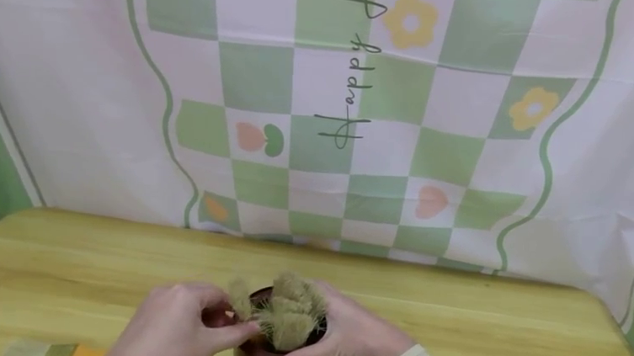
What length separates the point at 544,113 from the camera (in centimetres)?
47.4

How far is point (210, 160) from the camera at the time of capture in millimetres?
599

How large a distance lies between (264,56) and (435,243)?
0.394 m

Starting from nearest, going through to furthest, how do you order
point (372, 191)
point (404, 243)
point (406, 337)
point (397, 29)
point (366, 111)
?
point (406, 337)
point (397, 29)
point (366, 111)
point (372, 191)
point (404, 243)

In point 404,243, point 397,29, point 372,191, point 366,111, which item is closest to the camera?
point 397,29

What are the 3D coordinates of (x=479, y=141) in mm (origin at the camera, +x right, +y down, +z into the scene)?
(207, -52, 506)

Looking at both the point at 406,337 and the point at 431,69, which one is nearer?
the point at 406,337

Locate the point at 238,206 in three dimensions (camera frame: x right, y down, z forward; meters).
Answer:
(-0.123, 0.050, 0.644)

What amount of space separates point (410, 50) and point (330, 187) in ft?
0.752

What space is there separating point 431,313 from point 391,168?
0.254 meters

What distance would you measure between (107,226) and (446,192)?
1.838 ft

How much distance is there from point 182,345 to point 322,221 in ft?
1.187

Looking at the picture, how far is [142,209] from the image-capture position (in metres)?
0.707

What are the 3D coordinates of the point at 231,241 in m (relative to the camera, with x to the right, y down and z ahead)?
(-0.145, 0.122, 0.694)

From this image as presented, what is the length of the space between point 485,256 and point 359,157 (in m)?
0.284

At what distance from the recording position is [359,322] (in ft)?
1.180

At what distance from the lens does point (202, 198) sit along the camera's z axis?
670 mm

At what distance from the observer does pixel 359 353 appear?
0.340 m

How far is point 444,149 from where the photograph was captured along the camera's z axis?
526 mm

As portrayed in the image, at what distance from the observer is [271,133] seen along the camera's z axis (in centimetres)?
53.3

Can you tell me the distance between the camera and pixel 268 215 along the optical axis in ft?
2.111

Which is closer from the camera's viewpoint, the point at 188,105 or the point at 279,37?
the point at 279,37
